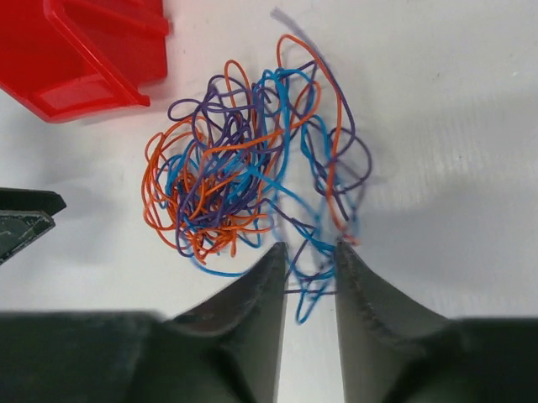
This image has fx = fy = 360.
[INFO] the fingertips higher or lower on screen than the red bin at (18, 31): Lower.
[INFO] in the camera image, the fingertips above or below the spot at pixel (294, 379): Above.
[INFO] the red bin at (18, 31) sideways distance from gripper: Left 21 cm.
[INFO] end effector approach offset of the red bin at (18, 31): 18 cm.
